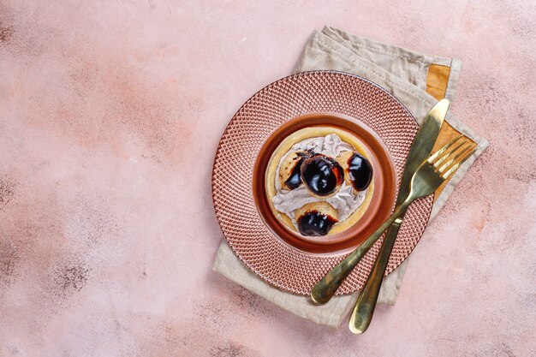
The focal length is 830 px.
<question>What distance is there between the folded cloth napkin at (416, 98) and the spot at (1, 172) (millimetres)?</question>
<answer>Close to 420 mm.</answer>
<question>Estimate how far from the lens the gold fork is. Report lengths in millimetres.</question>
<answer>The camera is 748 mm from the gold fork.</answer>
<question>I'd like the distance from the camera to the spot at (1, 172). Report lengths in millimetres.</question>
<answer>Somewhere near 836 mm.</answer>
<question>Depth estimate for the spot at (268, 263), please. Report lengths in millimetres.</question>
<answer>The spot at (268, 263) sits about 776 mm away.</answer>
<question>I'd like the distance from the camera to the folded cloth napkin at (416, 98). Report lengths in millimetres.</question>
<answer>About 788 mm.</answer>
